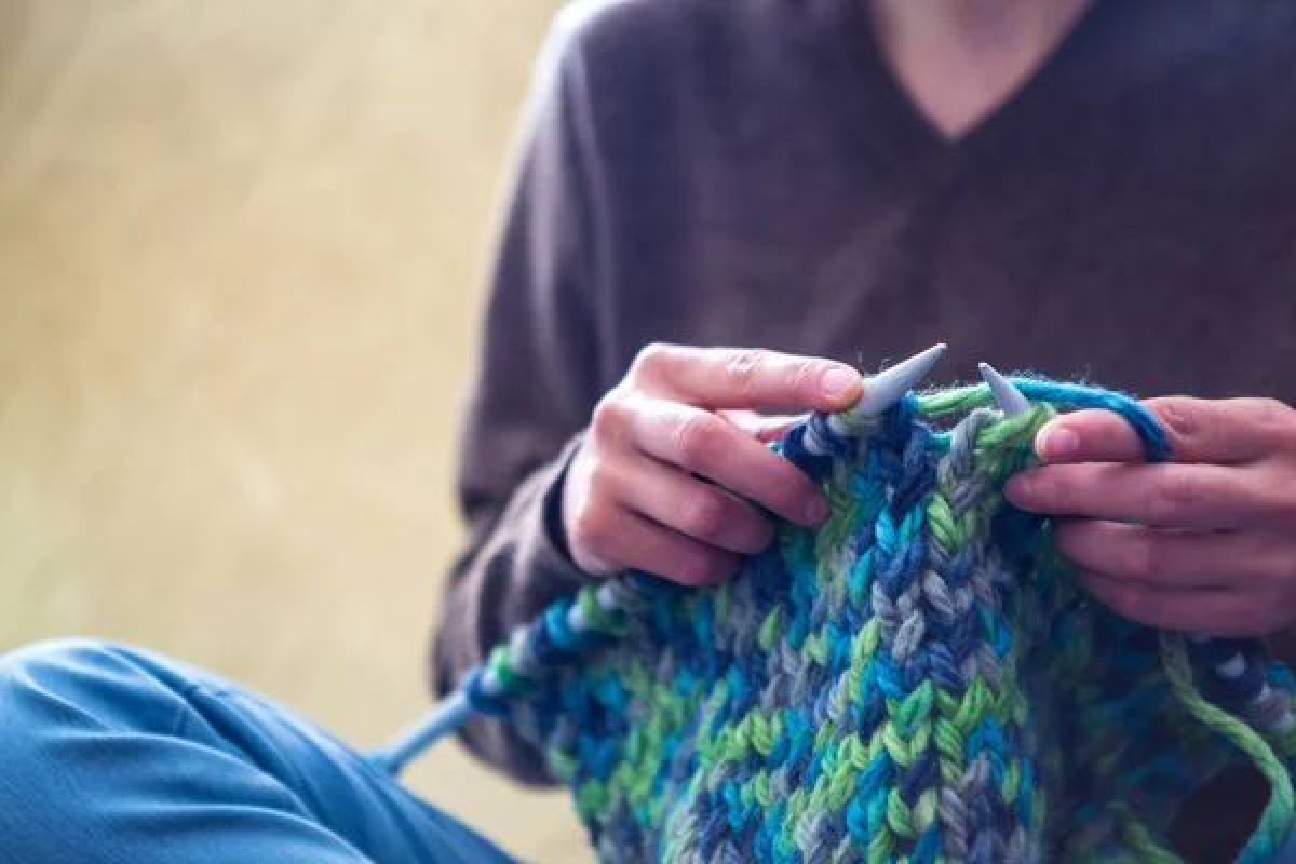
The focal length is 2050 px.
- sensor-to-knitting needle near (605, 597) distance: 76.3 centimeters
